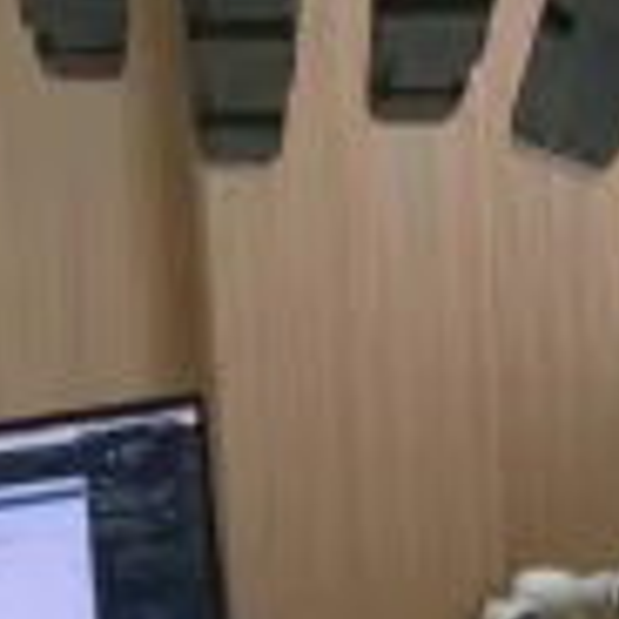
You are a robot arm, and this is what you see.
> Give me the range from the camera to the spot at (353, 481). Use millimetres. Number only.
2676
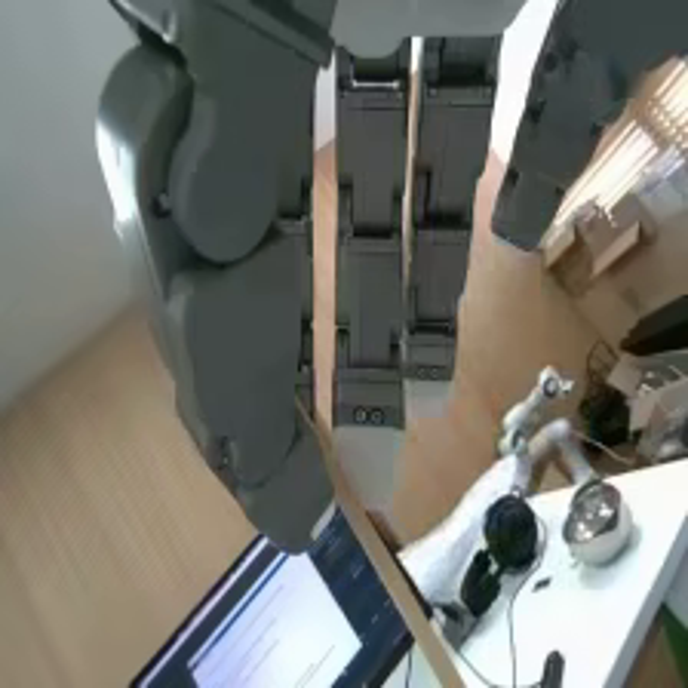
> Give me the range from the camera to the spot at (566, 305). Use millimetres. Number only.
3171
